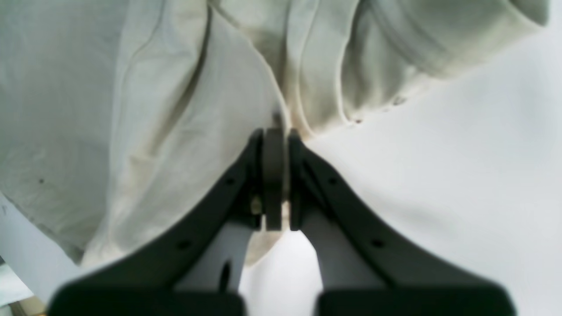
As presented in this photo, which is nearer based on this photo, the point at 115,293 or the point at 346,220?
the point at 115,293

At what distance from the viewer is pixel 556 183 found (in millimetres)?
109

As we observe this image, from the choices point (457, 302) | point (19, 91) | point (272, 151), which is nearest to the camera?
point (457, 302)

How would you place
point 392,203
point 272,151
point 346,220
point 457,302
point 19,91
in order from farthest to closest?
point 19,91 → point 392,203 → point 272,151 → point 346,220 → point 457,302

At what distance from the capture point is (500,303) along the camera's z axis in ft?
0.125

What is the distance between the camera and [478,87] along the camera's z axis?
0.116m

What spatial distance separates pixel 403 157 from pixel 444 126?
0.99 inches

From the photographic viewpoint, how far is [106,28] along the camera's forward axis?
195 mm

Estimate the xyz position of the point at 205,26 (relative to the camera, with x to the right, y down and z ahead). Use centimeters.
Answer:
(-4.4, -7.7, 14.0)

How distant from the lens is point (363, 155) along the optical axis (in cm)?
13.9

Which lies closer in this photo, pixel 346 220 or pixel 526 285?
pixel 346 220

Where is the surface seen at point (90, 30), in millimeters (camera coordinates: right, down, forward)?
(-162, -108, 202)

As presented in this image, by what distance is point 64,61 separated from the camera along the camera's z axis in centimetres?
21.7

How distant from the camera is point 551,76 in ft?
0.348

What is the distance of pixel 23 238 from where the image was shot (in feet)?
0.925

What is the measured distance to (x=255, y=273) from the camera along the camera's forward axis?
0.171m

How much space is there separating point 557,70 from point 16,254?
51.7 centimetres

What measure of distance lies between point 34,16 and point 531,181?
0.399 meters

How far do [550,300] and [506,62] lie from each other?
0.388 ft

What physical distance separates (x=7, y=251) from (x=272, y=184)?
0.424 m

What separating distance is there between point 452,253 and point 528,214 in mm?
39

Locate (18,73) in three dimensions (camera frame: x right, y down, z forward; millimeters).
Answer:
(-268, -86, 240)

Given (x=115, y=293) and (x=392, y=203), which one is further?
(x=392, y=203)
